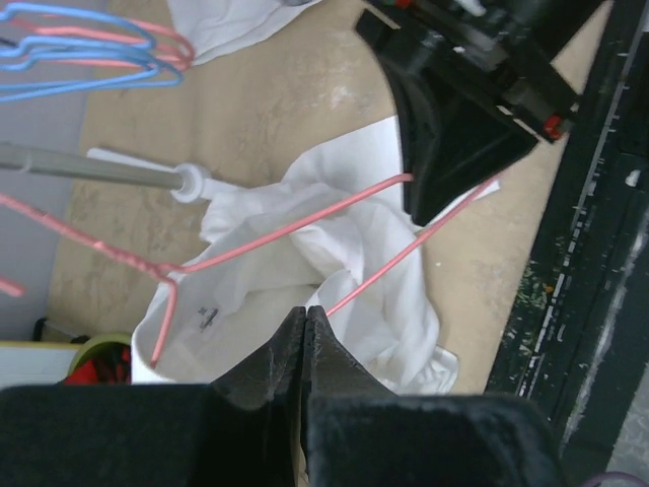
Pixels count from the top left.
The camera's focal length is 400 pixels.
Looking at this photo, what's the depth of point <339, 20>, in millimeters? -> 520 millimeters.
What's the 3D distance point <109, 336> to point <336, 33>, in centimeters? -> 46.6 centimeters.
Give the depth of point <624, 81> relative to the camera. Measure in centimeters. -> 43.6 centimeters.
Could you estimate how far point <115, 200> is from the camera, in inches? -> 24.7 inches.
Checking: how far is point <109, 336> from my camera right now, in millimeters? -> 432 millimeters.
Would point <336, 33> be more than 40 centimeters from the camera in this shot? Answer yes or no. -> Yes.
